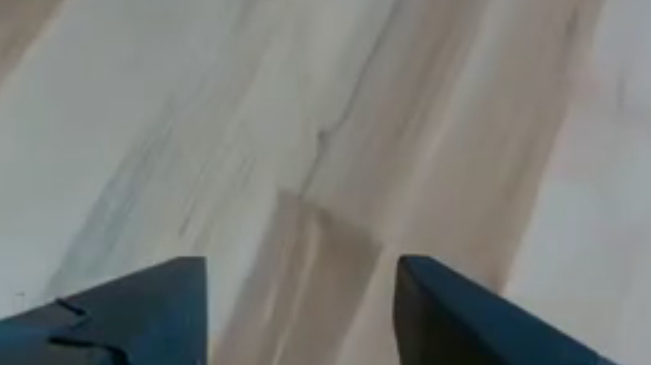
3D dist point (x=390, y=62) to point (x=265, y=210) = 0.08 metres
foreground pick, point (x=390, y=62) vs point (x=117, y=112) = Point (x=117, y=112)
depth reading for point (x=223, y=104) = 0.26 metres
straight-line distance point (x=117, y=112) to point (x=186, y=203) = 0.04 metres
